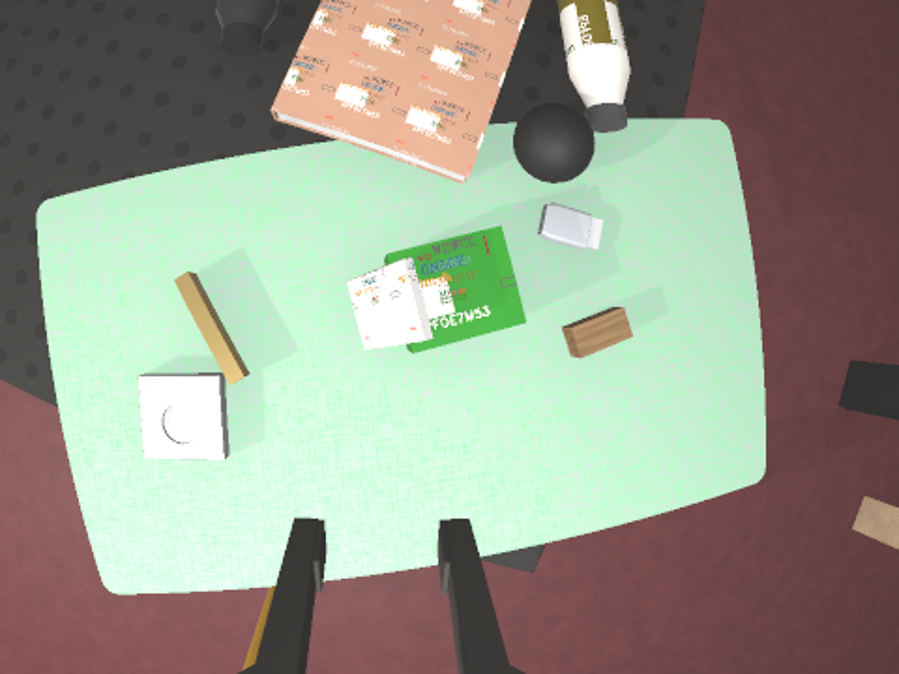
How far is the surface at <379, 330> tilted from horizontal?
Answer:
about 61°
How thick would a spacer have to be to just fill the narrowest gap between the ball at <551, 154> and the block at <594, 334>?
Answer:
about 10 centimeters
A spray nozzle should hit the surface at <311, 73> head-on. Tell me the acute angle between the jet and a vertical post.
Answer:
about 0°
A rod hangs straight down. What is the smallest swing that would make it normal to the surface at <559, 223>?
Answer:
about 1°
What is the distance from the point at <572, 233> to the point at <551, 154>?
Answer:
about 6 centimeters
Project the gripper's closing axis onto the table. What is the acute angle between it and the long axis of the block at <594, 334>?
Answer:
about 21°
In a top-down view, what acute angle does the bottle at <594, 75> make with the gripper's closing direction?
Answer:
about 86°
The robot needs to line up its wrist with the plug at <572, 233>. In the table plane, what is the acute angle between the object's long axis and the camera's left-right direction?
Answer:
about 13°
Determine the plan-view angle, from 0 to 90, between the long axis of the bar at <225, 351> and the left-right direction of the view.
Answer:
about 61°
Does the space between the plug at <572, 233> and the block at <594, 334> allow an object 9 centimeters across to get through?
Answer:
no
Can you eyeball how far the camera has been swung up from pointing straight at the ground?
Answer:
about 9°
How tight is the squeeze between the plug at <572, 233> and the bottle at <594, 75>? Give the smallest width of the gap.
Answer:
about 6 centimeters
